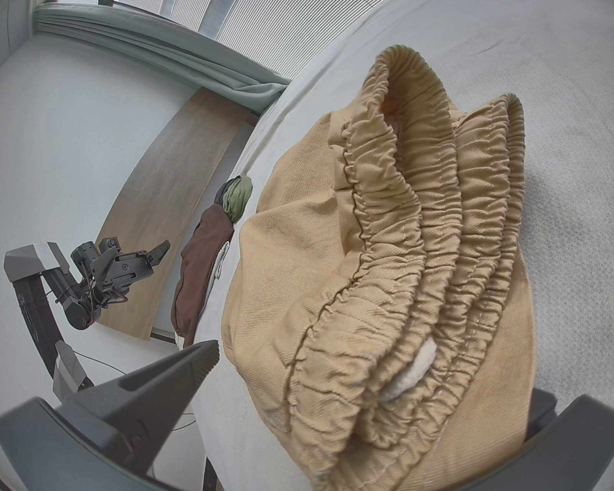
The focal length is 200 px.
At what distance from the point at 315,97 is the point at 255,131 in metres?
0.767

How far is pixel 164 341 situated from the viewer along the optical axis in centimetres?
75.0

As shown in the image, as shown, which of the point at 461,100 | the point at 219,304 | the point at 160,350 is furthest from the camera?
the point at 160,350

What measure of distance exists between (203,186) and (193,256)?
2.086 feet

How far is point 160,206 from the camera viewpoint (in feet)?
2.691

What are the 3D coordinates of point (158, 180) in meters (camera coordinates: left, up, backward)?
(0.747, 0.324, -0.826)

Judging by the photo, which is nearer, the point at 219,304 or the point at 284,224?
the point at 284,224

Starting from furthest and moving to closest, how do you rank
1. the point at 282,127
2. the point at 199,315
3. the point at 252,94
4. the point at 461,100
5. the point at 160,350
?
the point at 252,94
the point at 160,350
the point at 282,127
the point at 199,315
the point at 461,100

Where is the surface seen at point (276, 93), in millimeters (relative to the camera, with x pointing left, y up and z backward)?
(182, 905, -998)

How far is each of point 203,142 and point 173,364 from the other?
4.090 ft

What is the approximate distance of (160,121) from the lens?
86.9 centimetres

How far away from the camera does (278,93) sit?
100.0cm

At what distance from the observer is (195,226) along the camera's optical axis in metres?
0.912

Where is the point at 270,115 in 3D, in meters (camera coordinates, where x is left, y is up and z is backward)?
(0.182, 0.648, -0.876)

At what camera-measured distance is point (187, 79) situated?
2.872 feet

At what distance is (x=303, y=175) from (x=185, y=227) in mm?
948

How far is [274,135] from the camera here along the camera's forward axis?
0.513 metres

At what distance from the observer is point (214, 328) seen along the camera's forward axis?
307 mm

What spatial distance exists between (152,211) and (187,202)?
17.8 cm

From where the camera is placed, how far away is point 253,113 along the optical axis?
119.9cm

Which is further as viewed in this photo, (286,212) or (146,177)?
(146,177)

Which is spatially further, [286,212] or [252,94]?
[252,94]

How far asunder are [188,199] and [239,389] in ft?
3.216
